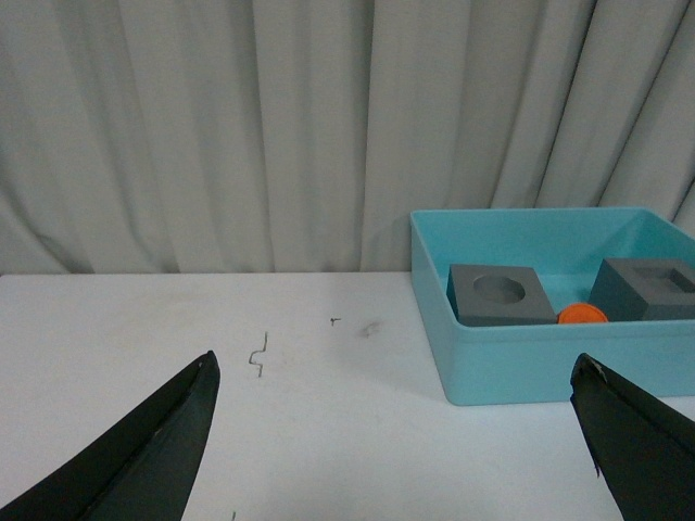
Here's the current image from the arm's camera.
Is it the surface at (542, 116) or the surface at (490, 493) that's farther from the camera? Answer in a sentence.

The surface at (542, 116) is the more distant one.

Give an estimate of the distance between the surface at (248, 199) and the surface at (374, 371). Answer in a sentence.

They're about 10.5 inches apart.

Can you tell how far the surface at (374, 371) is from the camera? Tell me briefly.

17.9 inches from the camera.

